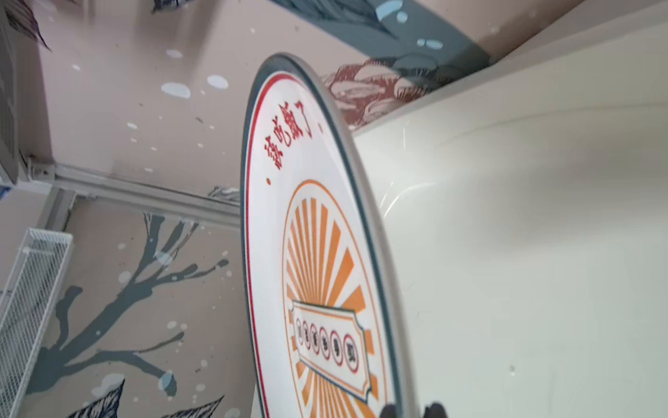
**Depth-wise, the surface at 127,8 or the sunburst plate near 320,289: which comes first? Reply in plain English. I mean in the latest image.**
The sunburst plate near 320,289 is the nearer one.

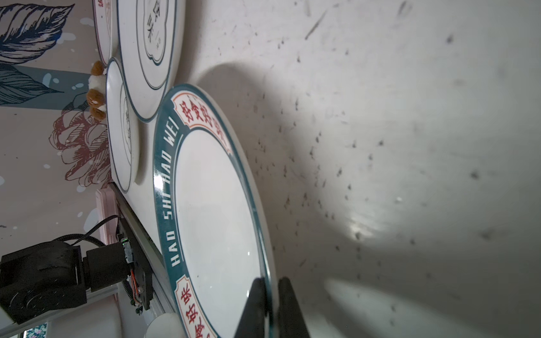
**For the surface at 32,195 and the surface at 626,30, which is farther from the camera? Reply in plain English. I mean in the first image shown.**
The surface at 32,195 sits farther back.

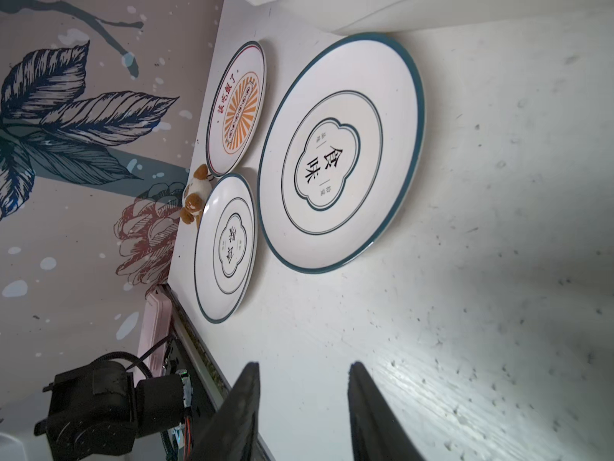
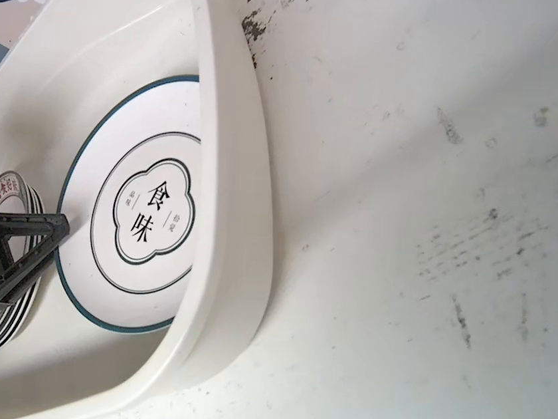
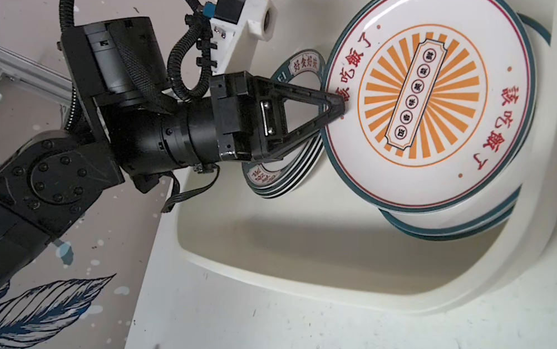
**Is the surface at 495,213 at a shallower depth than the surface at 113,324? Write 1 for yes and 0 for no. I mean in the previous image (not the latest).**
1

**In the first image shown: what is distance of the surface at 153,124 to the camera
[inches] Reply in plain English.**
24 inches.

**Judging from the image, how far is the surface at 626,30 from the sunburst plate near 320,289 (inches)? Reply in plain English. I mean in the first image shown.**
My estimate is 6 inches.

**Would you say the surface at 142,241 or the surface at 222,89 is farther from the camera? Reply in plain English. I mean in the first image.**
Looks like the surface at 142,241.

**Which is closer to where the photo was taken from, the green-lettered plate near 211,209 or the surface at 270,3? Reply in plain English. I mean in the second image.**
The surface at 270,3.

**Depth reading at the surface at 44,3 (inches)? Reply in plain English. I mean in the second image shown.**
It's roughly 18 inches from the lens.

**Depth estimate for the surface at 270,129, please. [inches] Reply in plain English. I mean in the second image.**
Looks like 4 inches.

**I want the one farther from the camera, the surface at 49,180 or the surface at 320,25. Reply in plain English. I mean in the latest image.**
I'd go with the surface at 320,25.

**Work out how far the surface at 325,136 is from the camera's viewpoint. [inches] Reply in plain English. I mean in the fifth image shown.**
Maybe 14 inches.

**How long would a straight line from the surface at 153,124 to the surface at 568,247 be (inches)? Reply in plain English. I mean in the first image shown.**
Somewhere around 22 inches.

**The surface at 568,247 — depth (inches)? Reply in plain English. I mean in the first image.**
The depth is 9 inches.

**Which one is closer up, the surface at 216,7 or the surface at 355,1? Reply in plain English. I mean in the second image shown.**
It looks like the surface at 355,1 is nearer.

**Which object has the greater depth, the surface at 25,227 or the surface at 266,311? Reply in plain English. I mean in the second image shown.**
The surface at 25,227.

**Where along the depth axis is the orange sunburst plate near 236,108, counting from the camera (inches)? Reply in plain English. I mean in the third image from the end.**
I'd say 15 inches.

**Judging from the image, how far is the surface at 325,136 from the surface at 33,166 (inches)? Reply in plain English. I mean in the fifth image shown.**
They're about 9 inches apart.

